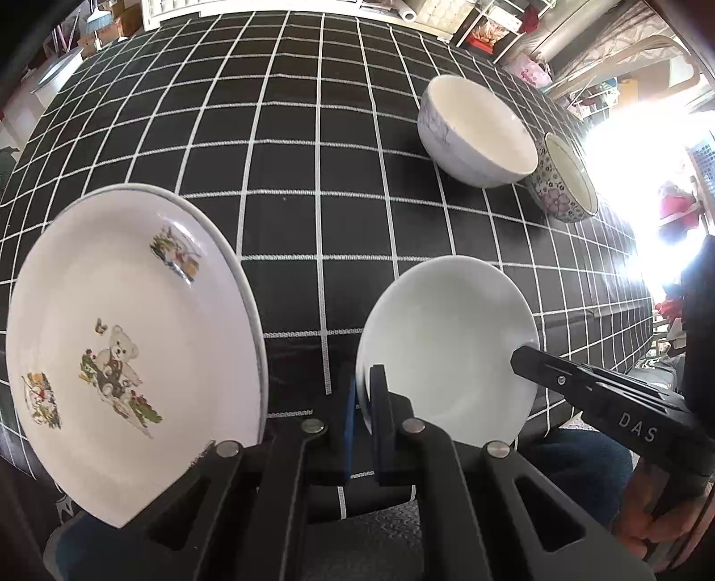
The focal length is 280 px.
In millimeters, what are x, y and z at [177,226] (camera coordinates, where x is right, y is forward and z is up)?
(-94, 113, 37)

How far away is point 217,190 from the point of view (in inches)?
6.33

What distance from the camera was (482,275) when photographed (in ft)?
0.480

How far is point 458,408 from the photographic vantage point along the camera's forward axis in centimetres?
15.9

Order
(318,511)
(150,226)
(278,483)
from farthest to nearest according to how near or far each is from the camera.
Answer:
(318,511), (150,226), (278,483)

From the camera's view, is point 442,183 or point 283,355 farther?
point 442,183

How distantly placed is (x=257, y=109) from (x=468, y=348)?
25.2 cm

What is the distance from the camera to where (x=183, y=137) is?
6.18 inches

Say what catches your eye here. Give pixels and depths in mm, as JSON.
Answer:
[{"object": "plain white deep plate", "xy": [447, 344], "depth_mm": 168}, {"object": "white bowl", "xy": [478, 130], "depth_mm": 216}, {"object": "flowered bowl", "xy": [563, 183], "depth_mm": 196}, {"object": "white grid", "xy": [291, 134], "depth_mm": 184}]

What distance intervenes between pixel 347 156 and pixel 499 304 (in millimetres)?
155

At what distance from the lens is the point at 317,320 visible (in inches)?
6.56

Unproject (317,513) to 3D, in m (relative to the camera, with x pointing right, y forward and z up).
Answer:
(-0.030, 0.141, -0.143)

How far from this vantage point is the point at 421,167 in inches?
8.41

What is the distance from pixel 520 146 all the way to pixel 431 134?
101 millimetres

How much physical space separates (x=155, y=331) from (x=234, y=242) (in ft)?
0.247

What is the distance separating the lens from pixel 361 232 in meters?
0.186

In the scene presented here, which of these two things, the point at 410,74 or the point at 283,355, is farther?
the point at 410,74

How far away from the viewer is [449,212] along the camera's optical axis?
0.213 metres
